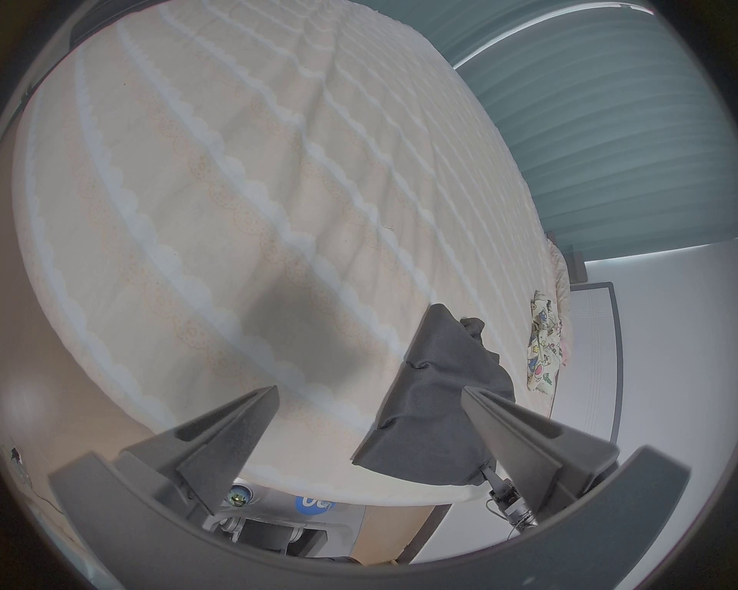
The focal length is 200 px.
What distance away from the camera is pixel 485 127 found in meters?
0.563

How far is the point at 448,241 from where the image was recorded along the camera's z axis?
257 millimetres

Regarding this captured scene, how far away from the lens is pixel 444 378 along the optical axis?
197 millimetres

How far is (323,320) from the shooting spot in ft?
0.479

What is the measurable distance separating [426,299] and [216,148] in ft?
0.783

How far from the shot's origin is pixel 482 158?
1.412ft

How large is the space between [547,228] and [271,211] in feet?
6.393

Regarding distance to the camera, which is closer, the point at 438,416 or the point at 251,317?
the point at 251,317

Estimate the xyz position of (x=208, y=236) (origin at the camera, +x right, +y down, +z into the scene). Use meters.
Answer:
(-0.102, -0.038, 0.103)

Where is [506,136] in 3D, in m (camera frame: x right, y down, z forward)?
(0.920, -1.058, 0.936)

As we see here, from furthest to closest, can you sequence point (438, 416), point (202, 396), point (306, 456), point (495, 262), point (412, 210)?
point (495, 262)
point (412, 210)
point (438, 416)
point (306, 456)
point (202, 396)

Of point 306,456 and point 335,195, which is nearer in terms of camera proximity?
point 306,456

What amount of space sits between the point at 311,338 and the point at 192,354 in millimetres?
81

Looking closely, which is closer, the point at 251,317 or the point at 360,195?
the point at 251,317

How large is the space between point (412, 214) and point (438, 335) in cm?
13.9

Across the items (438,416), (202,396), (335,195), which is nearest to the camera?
(202,396)

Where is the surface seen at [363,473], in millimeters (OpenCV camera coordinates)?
(-5, 169, 150)

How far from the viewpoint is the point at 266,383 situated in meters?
0.118

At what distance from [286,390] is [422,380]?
12.6cm

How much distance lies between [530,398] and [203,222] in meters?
0.881

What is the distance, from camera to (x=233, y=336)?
0.110 metres

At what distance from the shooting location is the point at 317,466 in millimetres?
128

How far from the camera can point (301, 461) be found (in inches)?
4.82
